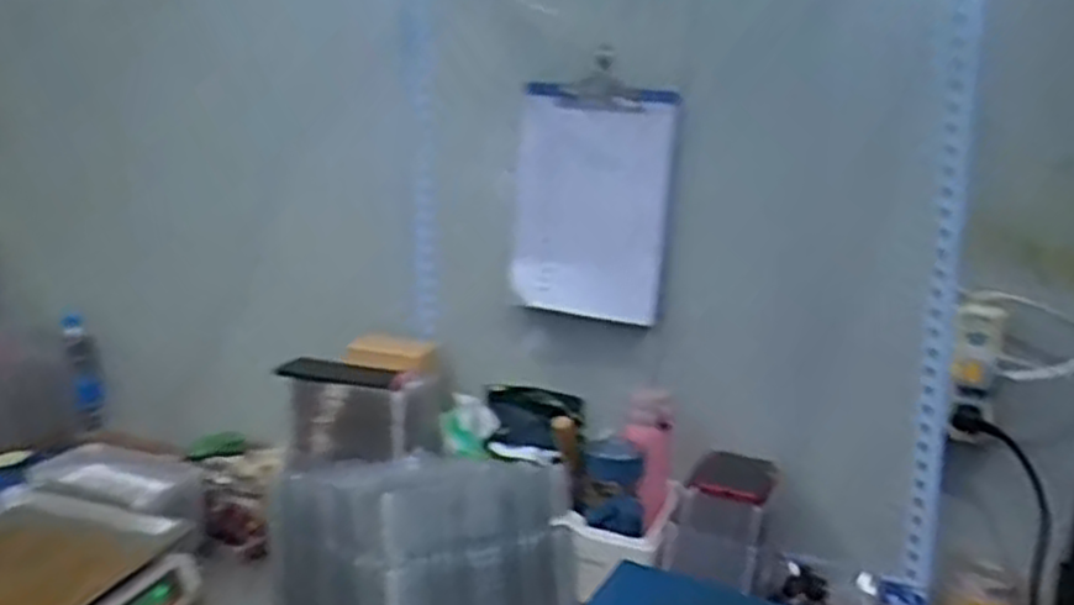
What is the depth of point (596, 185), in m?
1.212
